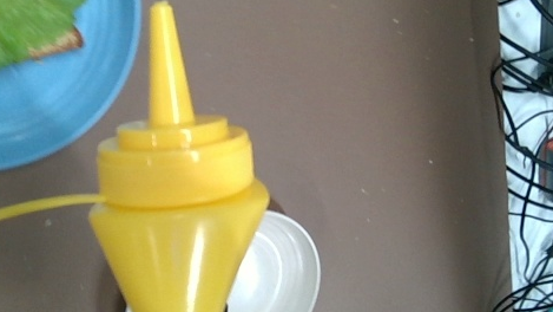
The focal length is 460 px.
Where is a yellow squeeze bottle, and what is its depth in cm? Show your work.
Position in the image: (178, 216)
Edge pixels: (103, 203), (247, 246)
Span in pixels = √((247 - 103)² + (246 - 203)²) = 150 px
Real span ≈ 3.6 cm
Distance = focal length · real span / span in pixels = 460 · 3.6 / 150 = 11.0 cm
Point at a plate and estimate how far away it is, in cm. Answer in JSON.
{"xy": [13, 116], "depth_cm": 29.6}
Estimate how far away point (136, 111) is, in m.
0.340
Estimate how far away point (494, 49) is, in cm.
50.4
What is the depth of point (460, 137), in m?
0.529
